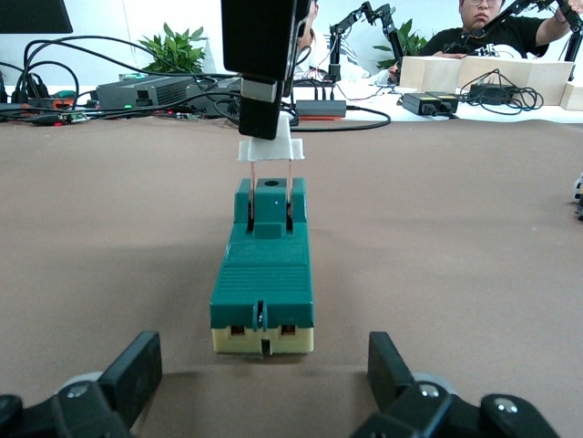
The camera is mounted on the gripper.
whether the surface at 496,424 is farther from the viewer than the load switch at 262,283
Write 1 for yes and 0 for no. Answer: 0
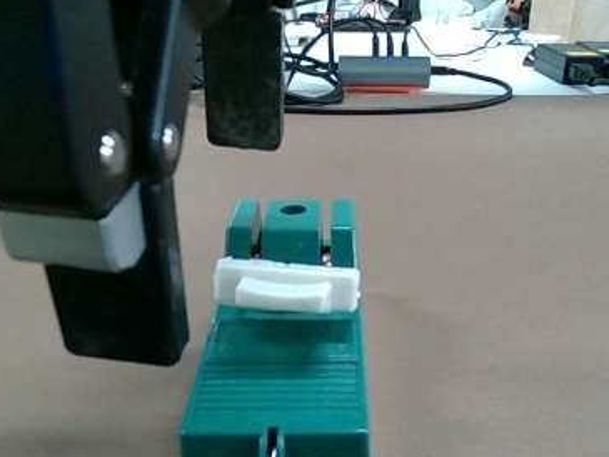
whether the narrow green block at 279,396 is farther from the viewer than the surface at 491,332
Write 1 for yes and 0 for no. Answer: 0
